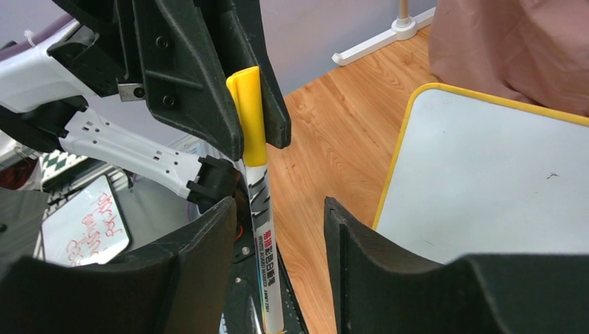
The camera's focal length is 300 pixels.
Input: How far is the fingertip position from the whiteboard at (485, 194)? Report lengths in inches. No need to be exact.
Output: 9 inches
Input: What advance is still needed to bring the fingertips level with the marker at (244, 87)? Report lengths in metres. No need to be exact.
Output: 0.02 metres
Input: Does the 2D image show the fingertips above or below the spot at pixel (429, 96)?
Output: below
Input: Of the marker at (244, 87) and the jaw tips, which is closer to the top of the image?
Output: the marker at (244, 87)
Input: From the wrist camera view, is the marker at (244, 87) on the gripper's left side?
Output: yes
